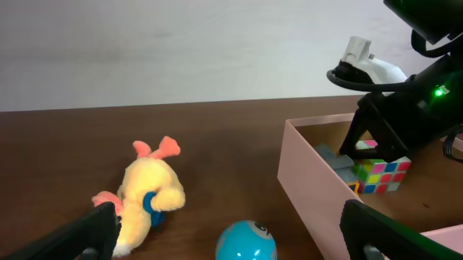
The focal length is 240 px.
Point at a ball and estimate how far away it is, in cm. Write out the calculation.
Location: (247, 242)
Edge pixels: (218, 240), (273, 240)
Apparent size = 273 - 218 = 55 px
True size ≈ 5.2 cm
Depth = focal length * true size / apparent size = 240 * 5.2 / 55 = 22.7 cm
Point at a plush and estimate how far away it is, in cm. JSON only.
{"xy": [150, 195], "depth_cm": 26.5}
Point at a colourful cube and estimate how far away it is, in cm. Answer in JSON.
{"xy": [380, 175], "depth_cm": 32.3}
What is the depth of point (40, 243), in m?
0.06
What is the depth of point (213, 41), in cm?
56.3
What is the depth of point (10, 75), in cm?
52.6
